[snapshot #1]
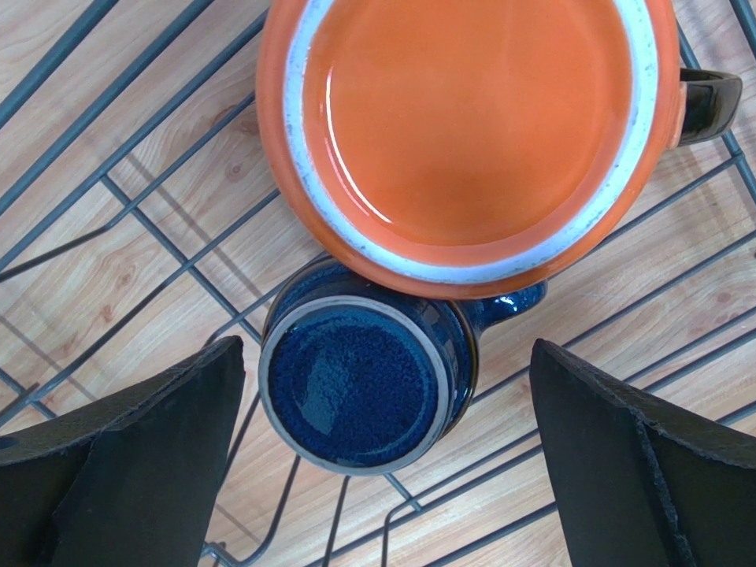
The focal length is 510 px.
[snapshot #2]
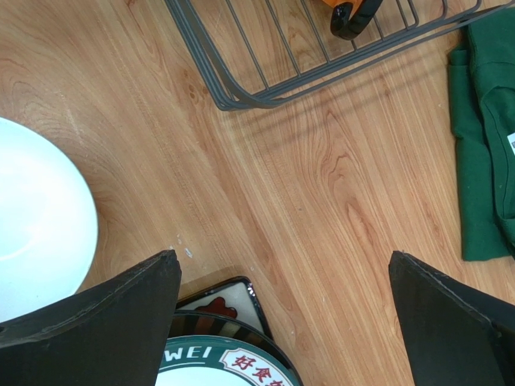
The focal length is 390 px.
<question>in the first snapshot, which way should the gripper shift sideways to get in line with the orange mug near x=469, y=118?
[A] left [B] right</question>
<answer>B</answer>
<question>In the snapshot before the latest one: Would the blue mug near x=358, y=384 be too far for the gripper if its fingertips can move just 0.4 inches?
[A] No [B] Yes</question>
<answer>B</answer>
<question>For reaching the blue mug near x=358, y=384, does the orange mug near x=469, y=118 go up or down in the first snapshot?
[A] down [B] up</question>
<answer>A</answer>
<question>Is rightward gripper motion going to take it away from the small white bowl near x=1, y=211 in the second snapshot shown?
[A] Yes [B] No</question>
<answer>A</answer>
